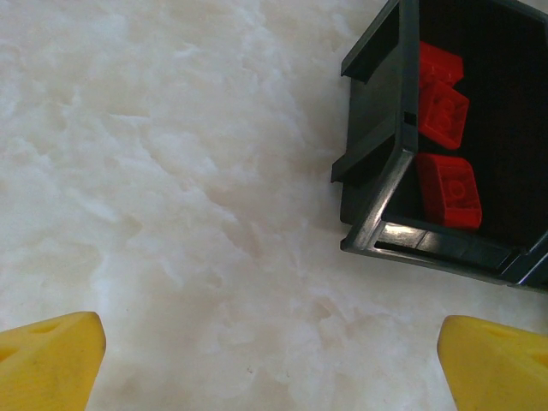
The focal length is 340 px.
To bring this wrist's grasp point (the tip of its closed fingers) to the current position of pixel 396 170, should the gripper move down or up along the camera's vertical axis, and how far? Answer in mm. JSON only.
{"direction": "up", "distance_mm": 52}

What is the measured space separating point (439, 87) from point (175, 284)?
9.16 inches

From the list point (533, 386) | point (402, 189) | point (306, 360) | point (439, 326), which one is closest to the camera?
point (533, 386)

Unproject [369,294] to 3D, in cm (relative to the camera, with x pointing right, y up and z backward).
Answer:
(6.5, -5.6, -21.5)

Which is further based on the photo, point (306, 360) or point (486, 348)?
point (306, 360)

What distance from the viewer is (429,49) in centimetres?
24.6

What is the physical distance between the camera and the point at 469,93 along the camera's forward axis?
275mm

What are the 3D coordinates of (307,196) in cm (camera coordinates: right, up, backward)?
(2.6, 0.8, -22.3)

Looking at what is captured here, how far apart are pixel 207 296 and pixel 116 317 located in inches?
1.85

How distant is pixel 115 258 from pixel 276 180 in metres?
0.106

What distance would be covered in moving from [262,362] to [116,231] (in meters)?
0.108

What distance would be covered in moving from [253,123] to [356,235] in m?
0.102

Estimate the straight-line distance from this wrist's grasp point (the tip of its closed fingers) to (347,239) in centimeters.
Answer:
10.5

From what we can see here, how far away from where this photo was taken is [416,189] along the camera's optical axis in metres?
0.249

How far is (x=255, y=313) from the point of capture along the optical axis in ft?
0.628

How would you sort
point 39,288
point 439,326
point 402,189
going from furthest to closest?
point 402,189, point 439,326, point 39,288

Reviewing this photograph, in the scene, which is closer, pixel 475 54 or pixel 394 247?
pixel 394 247

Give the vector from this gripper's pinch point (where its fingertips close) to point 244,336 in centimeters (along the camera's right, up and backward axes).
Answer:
(-1.4, -3.7, -9.3)

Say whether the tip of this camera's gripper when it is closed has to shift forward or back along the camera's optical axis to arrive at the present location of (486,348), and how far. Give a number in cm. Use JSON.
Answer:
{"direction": "back", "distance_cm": 1.8}

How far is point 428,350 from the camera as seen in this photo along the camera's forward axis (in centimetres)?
21.6

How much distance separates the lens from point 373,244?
18.7 cm

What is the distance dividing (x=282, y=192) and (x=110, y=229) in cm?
10.4

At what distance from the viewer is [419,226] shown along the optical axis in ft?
0.616

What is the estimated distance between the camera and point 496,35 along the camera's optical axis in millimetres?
235

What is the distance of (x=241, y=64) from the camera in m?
0.239

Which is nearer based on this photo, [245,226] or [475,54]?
[245,226]

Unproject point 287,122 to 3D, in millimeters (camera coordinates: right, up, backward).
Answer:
(13, 60, -236)
